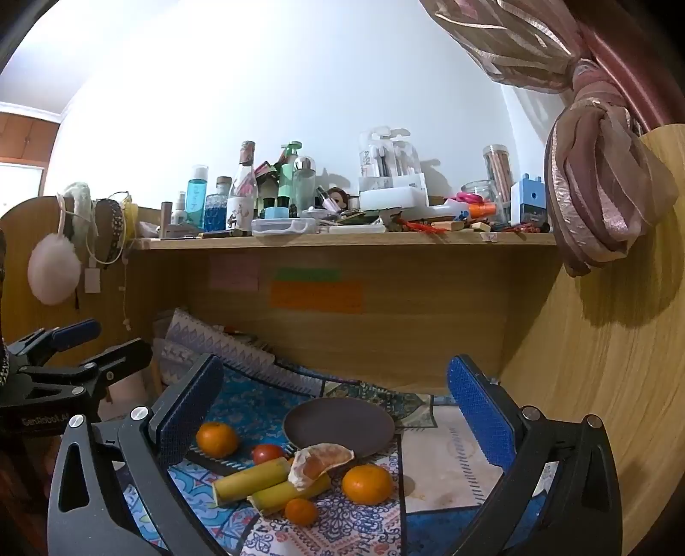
Point (x=225, y=454) is less than 9 in from camera, true?
a) No
b) Yes
=> a)
does point (x=530, y=175) sit further than 40 in away from the lens
a) Yes
b) No
=> b)
Compute the depth of point (x=287, y=134) in camera coordinates.
a) 10.8 in
b) 5.3 in
c) 21.9 in
d) 2.6 in
=> c)
Give the depth of point (x=398, y=396) relative to the camera.
a) 19.7 in
b) 46.6 in
c) 30.3 in
d) 71.7 in
=> a)
the camera and point (x=437, y=157) less than 28 in apart?
a) Yes
b) No
=> a)
What's the camera's distance to point (x=356, y=331)?
a) 21.5 in
b) 38.4 in
=> a)
How far is point (x=169, y=279) from where the picture was taken?
a) 22.5 in
b) 33.1 in
c) 48.6 in
d) 15.3 in
=> a)
